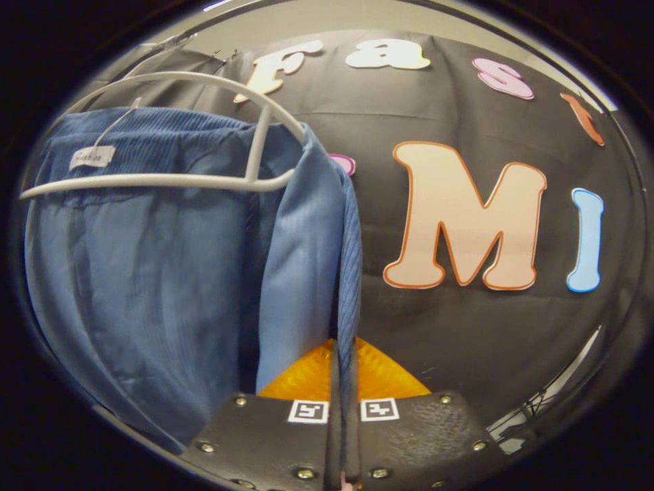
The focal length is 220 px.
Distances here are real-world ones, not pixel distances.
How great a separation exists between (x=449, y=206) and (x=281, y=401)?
0.377 metres

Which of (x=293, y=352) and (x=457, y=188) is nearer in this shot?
(x=293, y=352)

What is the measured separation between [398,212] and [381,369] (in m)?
0.319

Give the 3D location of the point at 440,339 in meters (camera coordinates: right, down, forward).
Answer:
(0.231, 0.221, 0.366)

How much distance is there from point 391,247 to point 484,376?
1.451 feet

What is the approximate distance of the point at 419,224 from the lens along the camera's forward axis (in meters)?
0.342

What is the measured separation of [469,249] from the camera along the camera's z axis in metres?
0.325

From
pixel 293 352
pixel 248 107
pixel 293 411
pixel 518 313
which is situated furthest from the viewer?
pixel 248 107

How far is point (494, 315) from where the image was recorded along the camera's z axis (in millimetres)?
329

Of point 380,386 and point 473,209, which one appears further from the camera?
point 473,209

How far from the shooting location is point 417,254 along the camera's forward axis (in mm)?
349

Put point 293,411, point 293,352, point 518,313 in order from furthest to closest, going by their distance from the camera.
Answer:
point 518,313, point 293,352, point 293,411

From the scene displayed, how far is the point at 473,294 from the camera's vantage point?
0.343 metres

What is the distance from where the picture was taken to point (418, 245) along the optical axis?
34.6cm

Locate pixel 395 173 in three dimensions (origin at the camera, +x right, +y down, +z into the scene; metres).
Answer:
(0.121, -0.148, 0.360)

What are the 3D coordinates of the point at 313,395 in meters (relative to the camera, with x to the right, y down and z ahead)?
(-0.007, 0.072, 0.071)

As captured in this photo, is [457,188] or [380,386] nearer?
[380,386]

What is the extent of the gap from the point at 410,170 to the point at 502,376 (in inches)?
23.69

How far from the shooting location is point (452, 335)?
358 millimetres

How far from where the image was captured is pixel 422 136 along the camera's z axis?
0.349 m

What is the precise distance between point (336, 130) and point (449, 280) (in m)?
0.405

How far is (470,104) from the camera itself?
0.320 metres

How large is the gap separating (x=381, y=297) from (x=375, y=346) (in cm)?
13.0
